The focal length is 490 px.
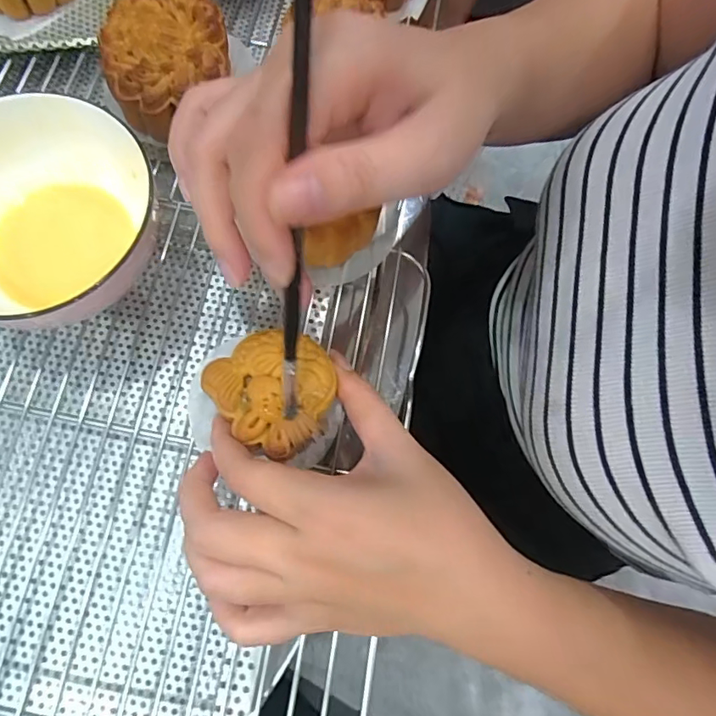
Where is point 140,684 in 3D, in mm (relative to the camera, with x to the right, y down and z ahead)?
(-109, 163, 230)

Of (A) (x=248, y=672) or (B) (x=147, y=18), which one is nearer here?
(A) (x=248, y=672)

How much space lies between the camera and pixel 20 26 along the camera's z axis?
301 mm

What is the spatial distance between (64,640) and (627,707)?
0.275 metres

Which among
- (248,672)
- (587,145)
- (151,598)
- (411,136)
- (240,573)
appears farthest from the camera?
(587,145)

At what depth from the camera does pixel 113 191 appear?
0.826 feet

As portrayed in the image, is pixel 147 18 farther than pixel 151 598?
Yes

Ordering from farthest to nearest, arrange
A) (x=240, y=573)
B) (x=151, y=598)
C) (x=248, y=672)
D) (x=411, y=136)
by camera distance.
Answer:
1. (x=151, y=598)
2. (x=248, y=672)
3. (x=240, y=573)
4. (x=411, y=136)

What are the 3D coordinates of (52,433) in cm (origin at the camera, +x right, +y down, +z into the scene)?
(-17.5, 4.3, 25.8)

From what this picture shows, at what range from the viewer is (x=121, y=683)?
22.9 centimetres

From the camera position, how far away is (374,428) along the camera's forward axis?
0.229 m

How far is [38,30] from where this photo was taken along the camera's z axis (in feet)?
0.995

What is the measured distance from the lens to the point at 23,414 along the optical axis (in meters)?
0.259

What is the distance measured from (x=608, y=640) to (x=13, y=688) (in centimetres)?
28.3

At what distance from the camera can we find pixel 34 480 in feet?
0.824

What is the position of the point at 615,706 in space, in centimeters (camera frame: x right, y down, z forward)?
(11.8, 16.4, 24.4)

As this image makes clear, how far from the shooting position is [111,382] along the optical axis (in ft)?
0.889

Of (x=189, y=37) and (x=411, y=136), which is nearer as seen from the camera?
(x=411, y=136)

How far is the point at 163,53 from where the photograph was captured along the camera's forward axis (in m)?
0.268

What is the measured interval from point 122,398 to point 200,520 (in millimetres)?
115

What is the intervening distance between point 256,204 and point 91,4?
0.305 meters

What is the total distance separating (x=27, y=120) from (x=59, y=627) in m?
0.256

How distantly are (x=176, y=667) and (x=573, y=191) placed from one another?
12.43 inches
